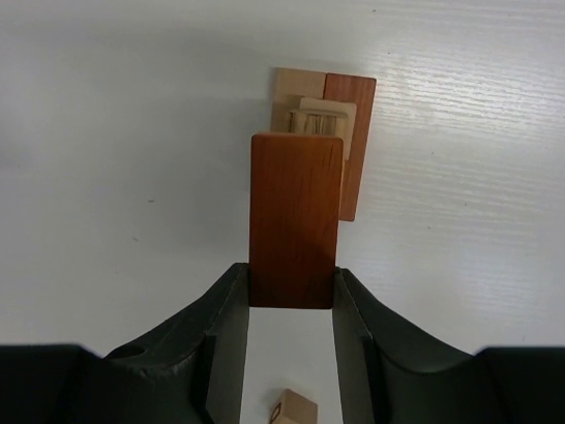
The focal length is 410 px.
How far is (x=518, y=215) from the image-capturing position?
0.261 metres

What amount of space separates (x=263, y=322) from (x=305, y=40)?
7.88 inches

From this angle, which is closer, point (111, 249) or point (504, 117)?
point (504, 117)

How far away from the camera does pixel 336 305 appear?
0.409ft

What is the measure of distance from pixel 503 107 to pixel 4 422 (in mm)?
276

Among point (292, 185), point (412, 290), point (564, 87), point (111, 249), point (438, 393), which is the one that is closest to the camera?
point (438, 393)

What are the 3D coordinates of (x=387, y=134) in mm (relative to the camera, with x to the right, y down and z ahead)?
(67, -49, 257)

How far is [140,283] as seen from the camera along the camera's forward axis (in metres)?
0.314

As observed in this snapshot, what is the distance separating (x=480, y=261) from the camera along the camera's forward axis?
274 millimetres

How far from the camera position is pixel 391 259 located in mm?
282

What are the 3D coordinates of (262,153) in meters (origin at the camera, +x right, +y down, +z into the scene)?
(-0.006, -0.019, 0.131)

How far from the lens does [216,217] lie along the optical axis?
0.949ft

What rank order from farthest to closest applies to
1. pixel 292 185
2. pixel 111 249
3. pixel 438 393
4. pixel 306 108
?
1. pixel 111 249
2. pixel 306 108
3. pixel 292 185
4. pixel 438 393

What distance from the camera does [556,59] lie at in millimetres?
232

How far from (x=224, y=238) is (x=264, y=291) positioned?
156 millimetres

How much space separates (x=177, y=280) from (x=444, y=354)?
0.263m

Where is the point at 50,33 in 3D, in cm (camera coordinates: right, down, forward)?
(-15.0, -11.5, 26.6)

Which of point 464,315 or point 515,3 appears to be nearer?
point 515,3

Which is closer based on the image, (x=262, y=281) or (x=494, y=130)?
(x=262, y=281)

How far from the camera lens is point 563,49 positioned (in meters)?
0.230

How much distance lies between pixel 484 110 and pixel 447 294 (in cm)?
12.7

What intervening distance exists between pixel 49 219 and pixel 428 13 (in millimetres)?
295

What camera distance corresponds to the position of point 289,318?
30.6 centimetres
